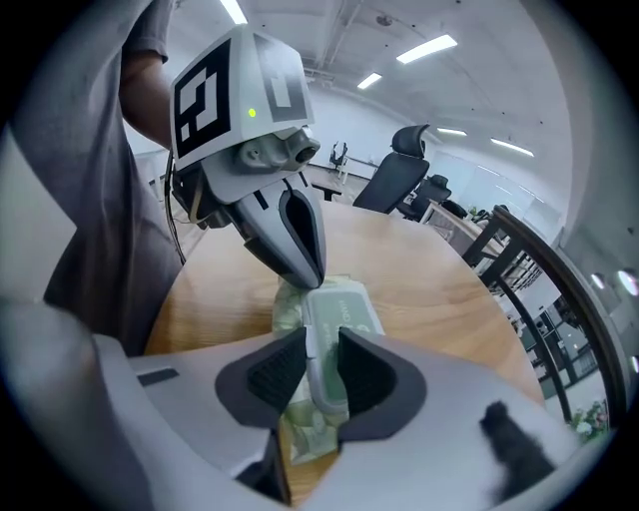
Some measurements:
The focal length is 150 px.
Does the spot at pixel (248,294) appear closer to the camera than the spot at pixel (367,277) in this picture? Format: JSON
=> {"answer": true}
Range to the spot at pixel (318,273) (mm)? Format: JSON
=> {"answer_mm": 141}
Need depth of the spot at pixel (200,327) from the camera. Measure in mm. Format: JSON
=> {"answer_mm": 131}
